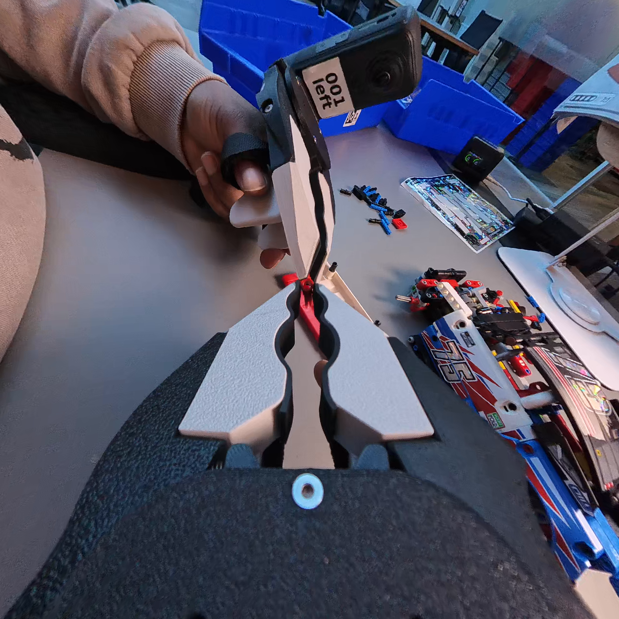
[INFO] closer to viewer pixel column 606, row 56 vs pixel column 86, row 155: Pixel column 86, row 155
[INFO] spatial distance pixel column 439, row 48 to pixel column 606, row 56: 214.0 cm
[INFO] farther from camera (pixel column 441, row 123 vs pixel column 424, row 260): Pixel column 441, row 123
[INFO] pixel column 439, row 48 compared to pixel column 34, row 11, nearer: Pixel column 34, row 11
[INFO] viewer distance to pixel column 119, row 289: 17.9 cm
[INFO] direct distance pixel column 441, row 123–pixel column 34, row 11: 60.3 cm
